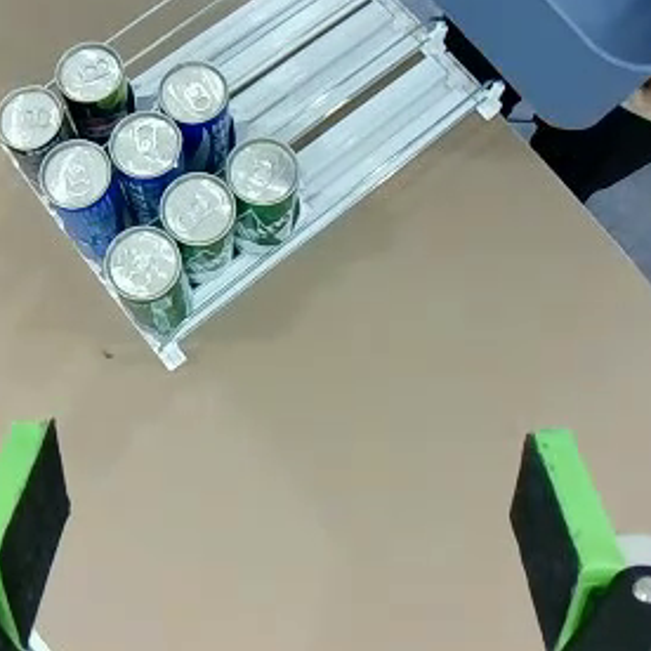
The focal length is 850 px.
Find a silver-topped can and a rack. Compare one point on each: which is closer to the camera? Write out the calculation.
Silver-topped can: at (199, 201), depth ≈ 57.8 cm
Rack: at (336, 71), depth ≈ 76.4 cm
Depths: 57.8 < 76.4
Answer: silver-topped can
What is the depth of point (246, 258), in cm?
70.6
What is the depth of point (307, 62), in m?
0.77
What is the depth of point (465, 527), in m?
0.65
